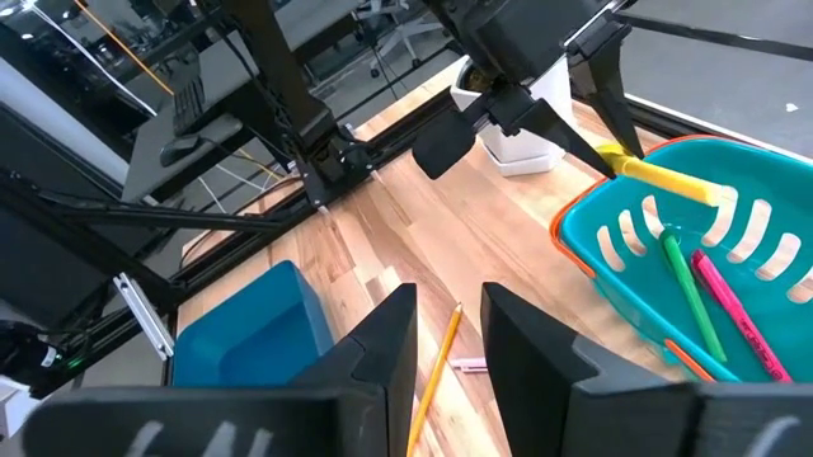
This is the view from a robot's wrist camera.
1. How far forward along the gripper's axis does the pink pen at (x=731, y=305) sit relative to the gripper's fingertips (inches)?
Roughly 8 in ahead of the tips.
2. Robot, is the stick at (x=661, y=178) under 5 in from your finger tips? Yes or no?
no
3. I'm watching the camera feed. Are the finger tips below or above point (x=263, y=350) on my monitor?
The finger tips appear above point (x=263, y=350) in the photo.
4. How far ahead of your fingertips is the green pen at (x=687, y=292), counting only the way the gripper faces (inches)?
About 9 in along the axis.
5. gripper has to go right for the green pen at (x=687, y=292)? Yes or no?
yes
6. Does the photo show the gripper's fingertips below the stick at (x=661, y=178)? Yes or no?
Yes.
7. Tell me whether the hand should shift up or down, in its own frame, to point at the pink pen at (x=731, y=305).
For pointing at the pink pen at (x=731, y=305), the required vertical shift in the tool frame is down.
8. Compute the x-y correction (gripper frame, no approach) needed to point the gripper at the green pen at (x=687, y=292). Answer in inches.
The gripper should go 9 in right and 5 in down.
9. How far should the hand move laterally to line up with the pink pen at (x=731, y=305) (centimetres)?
25 cm right, approximately.
